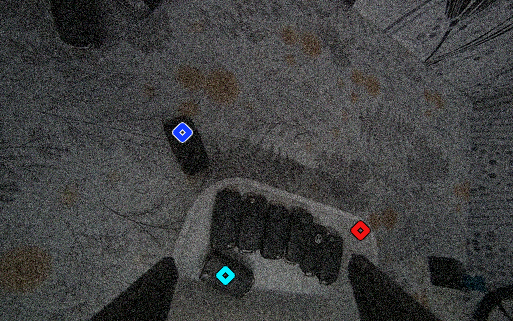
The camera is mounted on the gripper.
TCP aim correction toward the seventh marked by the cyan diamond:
4.0 centimeters left, 12.2 centimeters down.
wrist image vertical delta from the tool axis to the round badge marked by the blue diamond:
2.2 centimeters up.
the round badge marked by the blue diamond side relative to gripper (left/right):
Left.
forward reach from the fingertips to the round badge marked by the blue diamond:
13.9 centimeters.
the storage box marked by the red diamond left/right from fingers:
13.4 centimeters right.
